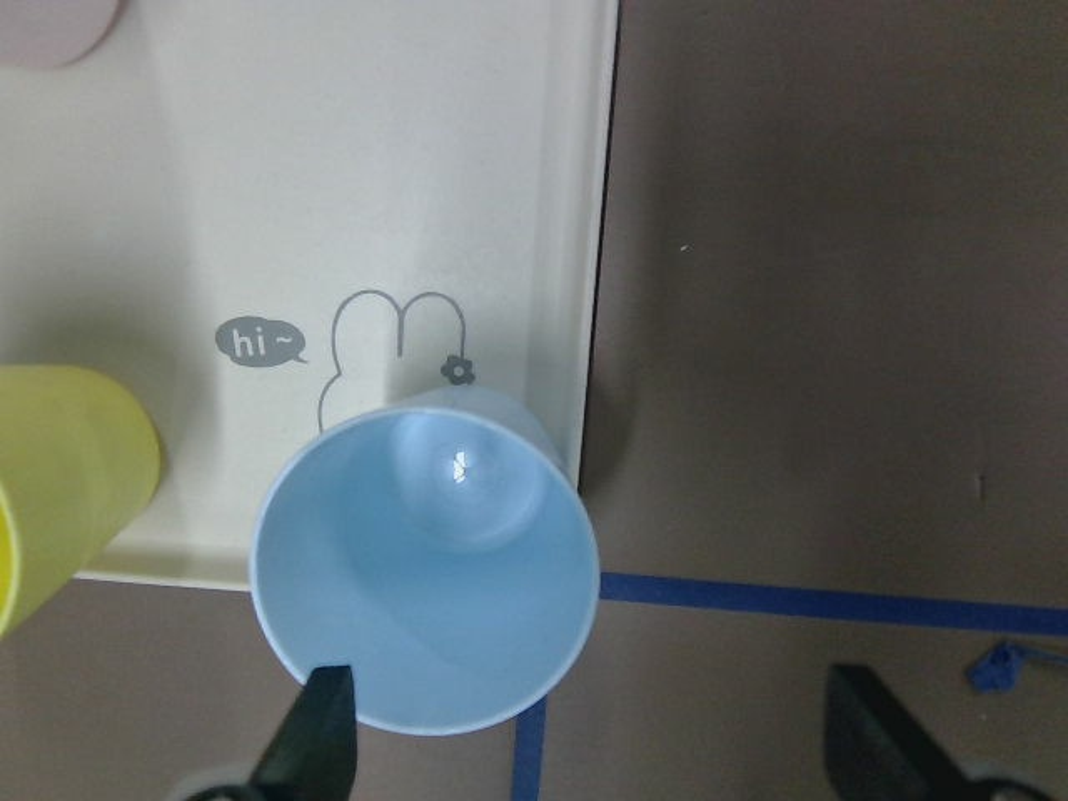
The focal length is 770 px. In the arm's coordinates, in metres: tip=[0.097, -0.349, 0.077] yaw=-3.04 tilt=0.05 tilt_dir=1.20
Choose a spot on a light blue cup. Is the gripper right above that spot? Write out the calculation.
Light blue cup: at (424, 551)
Going straight down, the gripper lands at: (596, 656)
Gap right in the picture ≈ -0.050 m
Gap up in the picture ≈ 0.000 m
Picture right, in the arm's axes = (cos(yaw), sin(yaw)) = (cos(-3.04), sin(-3.04)) = (-0.995, -0.101)
Picture up, in the arm's axes = (-sin(yaw), cos(yaw)) = (0.101, -0.995)
Move = gap right × picture right + gap up × picture up = -0.050 × (-0.995, -0.101) + 0.000 × (0.101, -0.995) = (0.050, 0.005) m
New position = tip + move = (0.097, -0.349) + (0.050, 0.005) = (0.147, -0.344) m
Length of the move = √(0.050² + 0.005²) = 0.050 m
Lined up (within 0.02 m)? 0.050 ≥ 0.02, so no
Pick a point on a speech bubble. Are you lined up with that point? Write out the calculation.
Speech bubble: at (254, 341)
Going straight down, the gripper lands at: (596, 656)
Gap right in the picture ≈ -0.103 m
Gap up in the picture ≈ 0.066 m
Picture right, in the arm's axes = (cos(yaw), sin(yaw)) = (cos(-3.04), sin(-3.04)) = (-0.995, -0.101)
Picture up, in the arm's axes = (-sin(yaw), cos(yaw)) = (0.101, -0.995)
Move = gap right × picture right + gap up × picture up = -0.103 × (-0.995, -0.101) + 0.066 × (0.101, -0.995) = (0.109, -0.055) m
New position = tip + move = (0.097, -0.349) + (0.109, -0.055) = (0.206, -0.404) m
Length of the move = √(0.109² + (-0.055)²) = 0.122 m
Lined up (within 0.02 m)? 0.122 ≥ 0.02, so no
